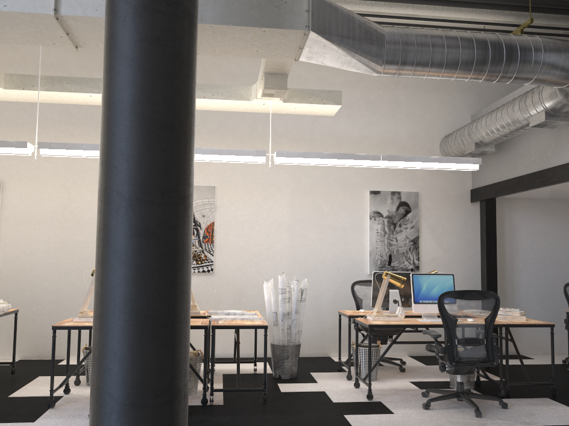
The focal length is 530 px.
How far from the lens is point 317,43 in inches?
160

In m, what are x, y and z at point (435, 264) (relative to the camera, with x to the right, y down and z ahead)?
(2.17, 0.74, 7.66)

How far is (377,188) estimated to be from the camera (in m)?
7.66

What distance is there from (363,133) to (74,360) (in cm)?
499

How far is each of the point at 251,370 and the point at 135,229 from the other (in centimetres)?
402

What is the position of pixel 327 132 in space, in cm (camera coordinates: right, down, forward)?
(61, -116, 764)

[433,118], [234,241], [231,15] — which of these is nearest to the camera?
[231,15]

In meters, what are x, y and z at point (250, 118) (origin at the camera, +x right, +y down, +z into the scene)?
(-0.48, -1.33, 7.52)

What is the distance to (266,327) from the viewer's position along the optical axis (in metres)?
4.96

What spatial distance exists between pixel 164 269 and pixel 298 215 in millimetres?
4746

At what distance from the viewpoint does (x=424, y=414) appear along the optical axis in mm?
4617

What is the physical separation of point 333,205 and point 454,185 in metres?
1.83

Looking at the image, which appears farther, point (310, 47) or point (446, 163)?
point (446, 163)

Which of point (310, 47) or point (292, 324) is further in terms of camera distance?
point (292, 324)

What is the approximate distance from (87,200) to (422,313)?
453cm

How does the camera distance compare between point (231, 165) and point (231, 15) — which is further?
point (231, 165)

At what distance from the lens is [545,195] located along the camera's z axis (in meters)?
7.55

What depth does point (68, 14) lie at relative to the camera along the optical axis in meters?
3.72

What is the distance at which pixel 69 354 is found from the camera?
205 inches

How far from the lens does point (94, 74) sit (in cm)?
731

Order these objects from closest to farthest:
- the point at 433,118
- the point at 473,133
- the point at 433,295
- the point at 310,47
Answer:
the point at 310,47 → the point at 433,295 → the point at 473,133 → the point at 433,118

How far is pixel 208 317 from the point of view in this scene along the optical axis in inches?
226

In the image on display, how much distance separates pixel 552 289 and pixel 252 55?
19.5ft
